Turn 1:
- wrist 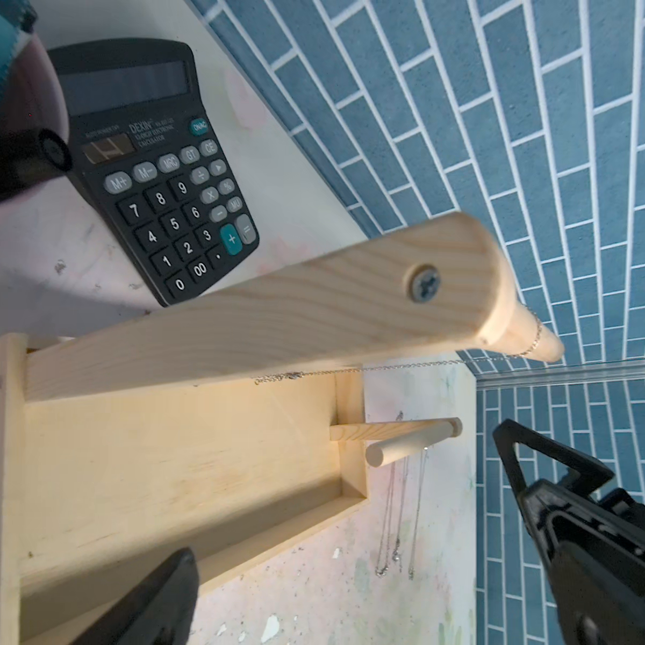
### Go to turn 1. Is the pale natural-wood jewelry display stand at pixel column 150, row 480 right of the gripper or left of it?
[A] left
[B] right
[A] left

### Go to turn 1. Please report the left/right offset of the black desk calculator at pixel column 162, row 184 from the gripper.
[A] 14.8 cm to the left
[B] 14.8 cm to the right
[A] 14.8 cm to the left

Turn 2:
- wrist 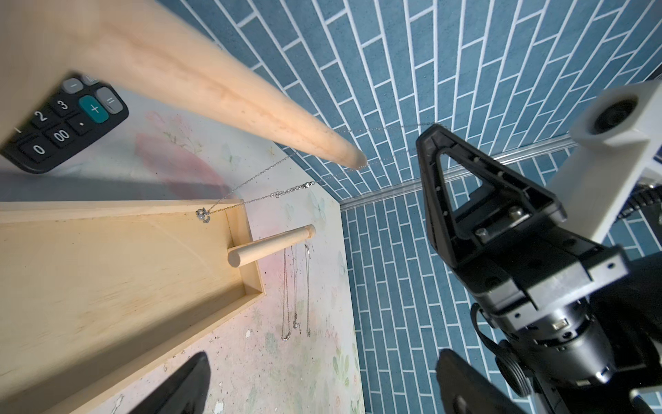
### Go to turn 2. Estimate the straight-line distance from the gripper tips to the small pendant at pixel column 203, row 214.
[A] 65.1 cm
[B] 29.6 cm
[B] 29.6 cm

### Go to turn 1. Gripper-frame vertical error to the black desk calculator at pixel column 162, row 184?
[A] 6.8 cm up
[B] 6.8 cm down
[A] 6.8 cm up

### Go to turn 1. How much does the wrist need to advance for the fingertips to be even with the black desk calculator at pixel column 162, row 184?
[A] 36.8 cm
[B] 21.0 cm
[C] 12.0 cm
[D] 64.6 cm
[B] 21.0 cm

